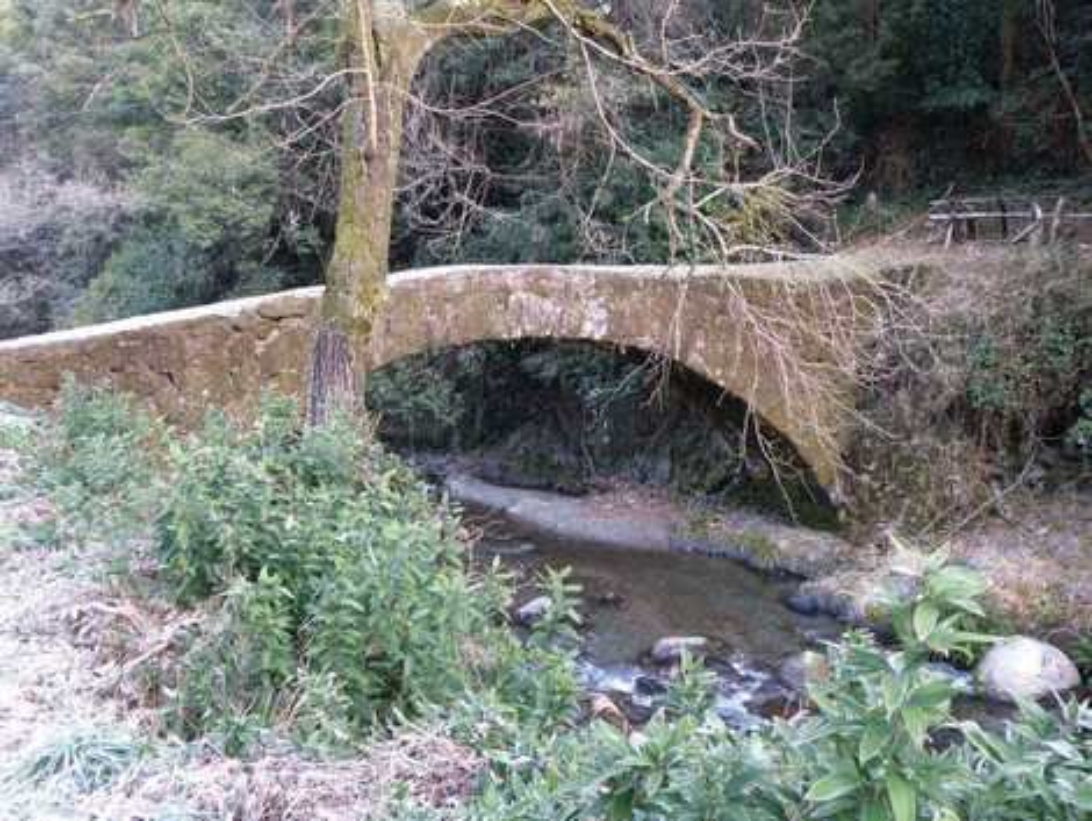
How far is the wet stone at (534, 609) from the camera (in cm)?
869.5
